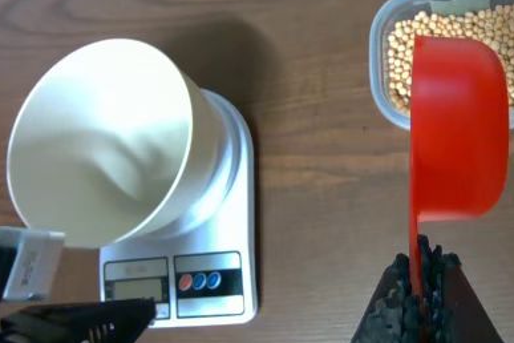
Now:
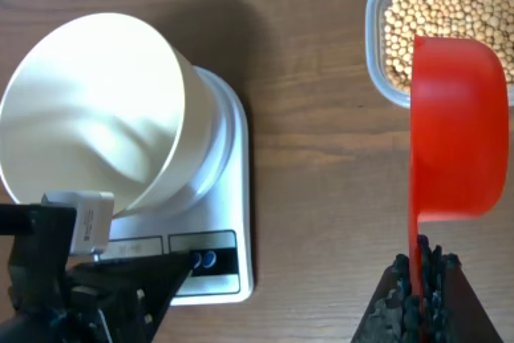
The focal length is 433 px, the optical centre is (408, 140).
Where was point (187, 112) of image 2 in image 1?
[195, 135]
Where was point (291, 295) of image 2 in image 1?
[295, 316]
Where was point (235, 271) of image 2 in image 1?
[240, 292]
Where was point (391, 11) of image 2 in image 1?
[394, 35]
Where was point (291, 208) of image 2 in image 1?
[295, 228]
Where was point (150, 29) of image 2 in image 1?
[160, 55]
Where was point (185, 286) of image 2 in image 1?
[189, 307]
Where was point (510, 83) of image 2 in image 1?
[511, 105]
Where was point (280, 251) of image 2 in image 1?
[285, 272]
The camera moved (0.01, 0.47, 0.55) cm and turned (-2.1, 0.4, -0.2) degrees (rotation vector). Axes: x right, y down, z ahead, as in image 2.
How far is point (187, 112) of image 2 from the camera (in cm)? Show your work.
In image 1: (195, 135)
Lens distortion: small
Corrected for the turn = (195, 135) rotated by (2.1, -0.4, 0.2) degrees = (191, 118)
Disparity in y = 118 - 112 = 6 px, too small to triangulate
Depth ~ 31.8 cm
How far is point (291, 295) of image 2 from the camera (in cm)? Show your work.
In image 1: (295, 316)
Lens distortion: small
Corrected for the turn = (295, 316) rotated by (2.1, -0.4, 0.2) degrees = (293, 298)
Disparity in y = 298 - 295 = 3 px, too small to triangulate
Depth ~ 37.8 cm
